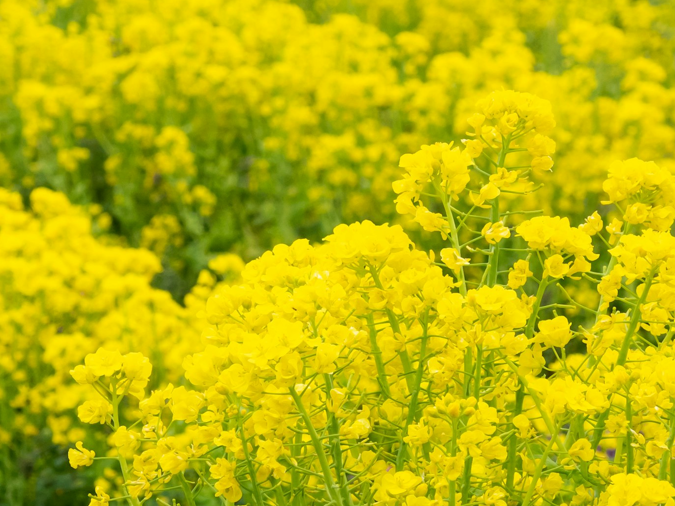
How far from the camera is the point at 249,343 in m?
2.40

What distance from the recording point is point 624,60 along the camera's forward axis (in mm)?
5887

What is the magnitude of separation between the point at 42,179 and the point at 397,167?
102 centimetres

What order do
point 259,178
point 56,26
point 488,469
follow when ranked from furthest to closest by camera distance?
1. point 56,26
2. point 259,178
3. point 488,469

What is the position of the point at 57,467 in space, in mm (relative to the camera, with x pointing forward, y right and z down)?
(3724, -579, 443)

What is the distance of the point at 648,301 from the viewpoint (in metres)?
2.47

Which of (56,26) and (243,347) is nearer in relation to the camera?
(243,347)

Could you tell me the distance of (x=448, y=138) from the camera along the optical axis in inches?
195

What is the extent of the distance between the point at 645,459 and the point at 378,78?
9.43 feet

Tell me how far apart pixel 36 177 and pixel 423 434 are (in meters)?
2.89

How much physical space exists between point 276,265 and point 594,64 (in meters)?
3.49

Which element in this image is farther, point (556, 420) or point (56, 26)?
point (56, 26)

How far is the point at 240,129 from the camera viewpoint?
17.1ft

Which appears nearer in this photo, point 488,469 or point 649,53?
point 488,469

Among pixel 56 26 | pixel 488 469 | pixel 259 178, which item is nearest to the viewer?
pixel 488 469

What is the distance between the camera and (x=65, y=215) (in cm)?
408

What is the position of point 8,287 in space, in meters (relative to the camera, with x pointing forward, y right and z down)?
(3.75, -0.69, 0.07)

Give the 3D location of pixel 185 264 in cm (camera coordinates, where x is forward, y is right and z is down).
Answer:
(487, -41, 3)

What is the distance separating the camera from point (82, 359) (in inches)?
137

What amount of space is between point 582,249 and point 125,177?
2.80 m

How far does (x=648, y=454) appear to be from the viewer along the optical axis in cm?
243

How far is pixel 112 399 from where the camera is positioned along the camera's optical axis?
2.62 meters

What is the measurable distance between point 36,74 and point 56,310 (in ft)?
6.14
